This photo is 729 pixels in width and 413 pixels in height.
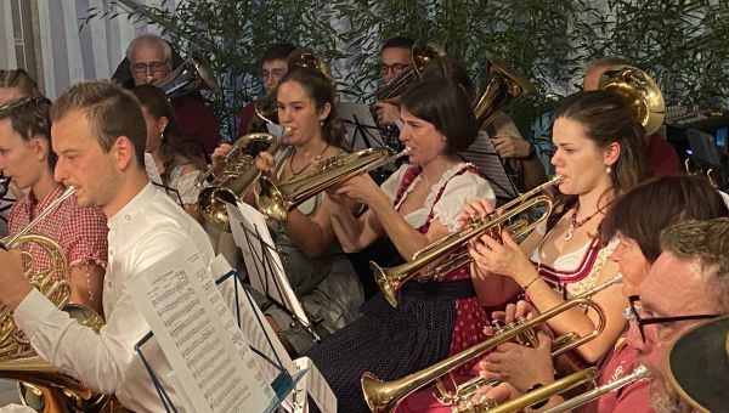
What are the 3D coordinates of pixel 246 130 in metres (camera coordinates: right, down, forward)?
(-0.64, -0.41, 6.07)

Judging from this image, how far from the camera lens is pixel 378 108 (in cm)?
567

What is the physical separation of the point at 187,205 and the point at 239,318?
2291mm

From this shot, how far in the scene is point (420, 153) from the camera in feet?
13.6

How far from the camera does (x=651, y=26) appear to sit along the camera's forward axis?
6297 millimetres

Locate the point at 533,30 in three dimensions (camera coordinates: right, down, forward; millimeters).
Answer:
(974, -1009, 6426)

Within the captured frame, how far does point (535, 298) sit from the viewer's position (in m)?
3.18

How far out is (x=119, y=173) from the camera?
3.01 meters

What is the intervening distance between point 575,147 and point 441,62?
180 centimetres

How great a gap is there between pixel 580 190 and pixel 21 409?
5.76 feet

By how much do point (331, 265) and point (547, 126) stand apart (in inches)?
105

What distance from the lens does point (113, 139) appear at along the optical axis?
3010 mm

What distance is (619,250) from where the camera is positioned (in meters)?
2.76

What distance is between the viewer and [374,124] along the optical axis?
5.24 metres

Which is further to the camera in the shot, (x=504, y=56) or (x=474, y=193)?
(x=504, y=56)

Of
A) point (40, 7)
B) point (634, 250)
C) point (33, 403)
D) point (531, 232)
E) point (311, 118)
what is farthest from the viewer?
point (40, 7)

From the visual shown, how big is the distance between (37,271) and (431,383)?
4.19ft

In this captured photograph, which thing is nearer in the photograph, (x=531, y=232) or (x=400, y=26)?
(x=531, y=232)

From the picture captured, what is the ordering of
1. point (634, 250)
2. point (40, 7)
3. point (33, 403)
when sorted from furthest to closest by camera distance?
point (40, 7)
point (33, 403)
point (634, 250)

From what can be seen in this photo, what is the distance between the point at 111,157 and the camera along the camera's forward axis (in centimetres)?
300

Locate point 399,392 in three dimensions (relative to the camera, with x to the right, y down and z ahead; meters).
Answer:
(0.10, 0.53, 3.16)

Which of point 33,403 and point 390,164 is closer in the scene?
point 33,403

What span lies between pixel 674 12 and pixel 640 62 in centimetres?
34
